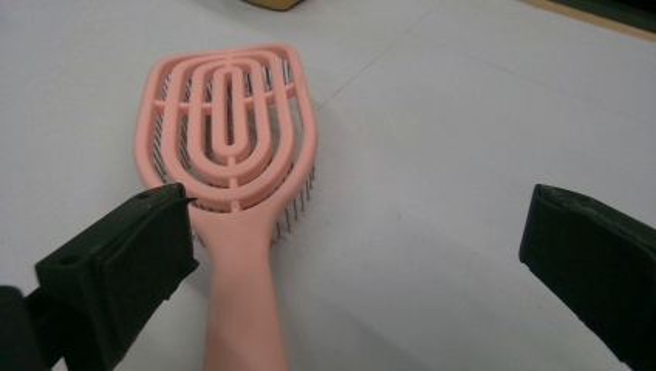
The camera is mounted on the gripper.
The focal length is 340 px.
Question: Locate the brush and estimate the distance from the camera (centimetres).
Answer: (228, 132), 14cm

